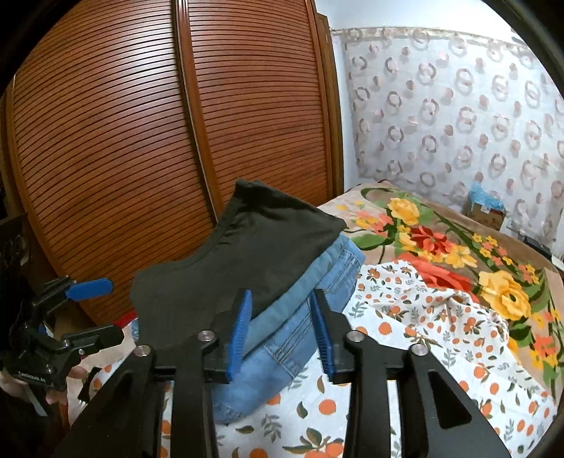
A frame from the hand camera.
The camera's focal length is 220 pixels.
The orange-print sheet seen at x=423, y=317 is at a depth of 467 mm.
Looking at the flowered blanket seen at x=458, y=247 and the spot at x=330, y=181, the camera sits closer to the flowered blanket seen at x=458, y=247.
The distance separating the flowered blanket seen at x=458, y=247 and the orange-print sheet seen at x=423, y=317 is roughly 505 mm.
